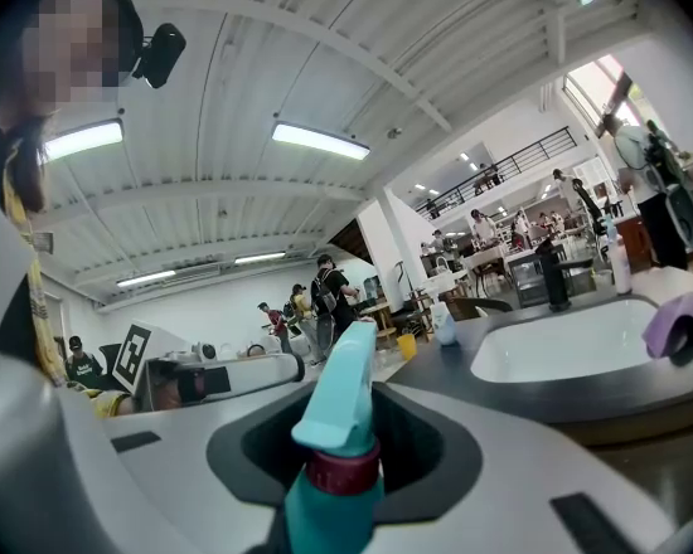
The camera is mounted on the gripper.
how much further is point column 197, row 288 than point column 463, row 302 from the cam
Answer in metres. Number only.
2.34
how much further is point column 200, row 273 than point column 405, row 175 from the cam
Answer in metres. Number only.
0.74
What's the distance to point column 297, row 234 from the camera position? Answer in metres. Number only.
4.28
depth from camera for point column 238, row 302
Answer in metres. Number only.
4.19
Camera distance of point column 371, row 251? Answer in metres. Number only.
3.85
